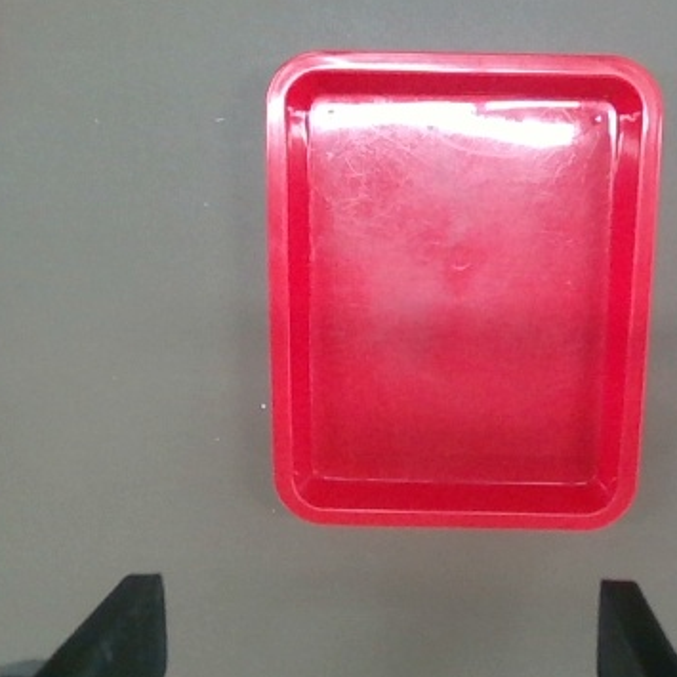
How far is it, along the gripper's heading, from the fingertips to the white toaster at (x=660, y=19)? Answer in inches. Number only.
Not visible
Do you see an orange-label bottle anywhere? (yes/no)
No
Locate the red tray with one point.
(x=460, y=288)
